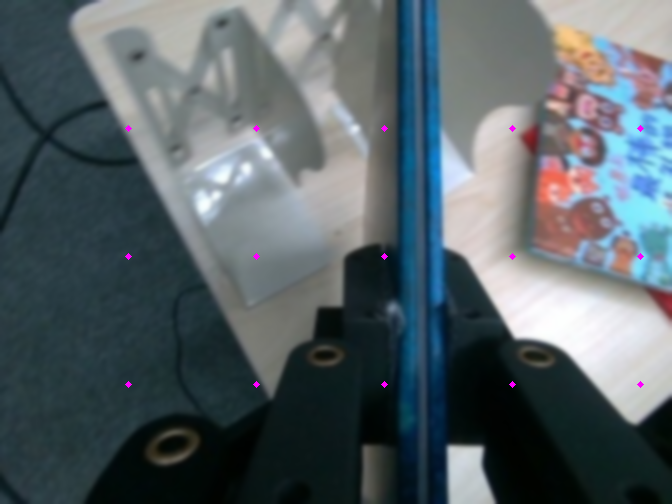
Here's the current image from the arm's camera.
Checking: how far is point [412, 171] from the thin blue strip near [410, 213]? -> Approx. 0.3 inches.
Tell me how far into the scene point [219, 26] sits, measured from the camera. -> Approx. 11.3 inches.
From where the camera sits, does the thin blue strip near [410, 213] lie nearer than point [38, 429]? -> Yes.
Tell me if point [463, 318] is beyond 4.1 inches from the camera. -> No.
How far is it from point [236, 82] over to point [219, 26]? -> Approx. 2.4 inches.
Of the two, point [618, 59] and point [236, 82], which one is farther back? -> Point [618, 59].
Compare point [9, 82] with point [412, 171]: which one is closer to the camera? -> Point [412, 171].
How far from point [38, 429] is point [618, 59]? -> Approx. 44.8 inches.
